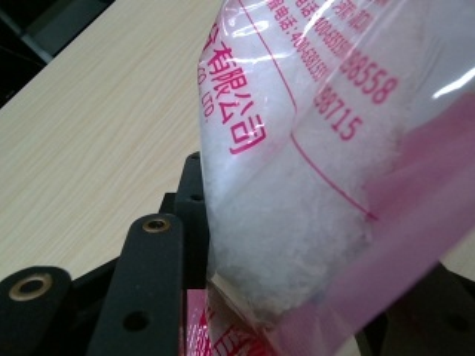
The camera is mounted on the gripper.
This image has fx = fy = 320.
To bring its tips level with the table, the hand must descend 73mm.
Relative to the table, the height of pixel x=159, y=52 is 0mm.
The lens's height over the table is 164mm.
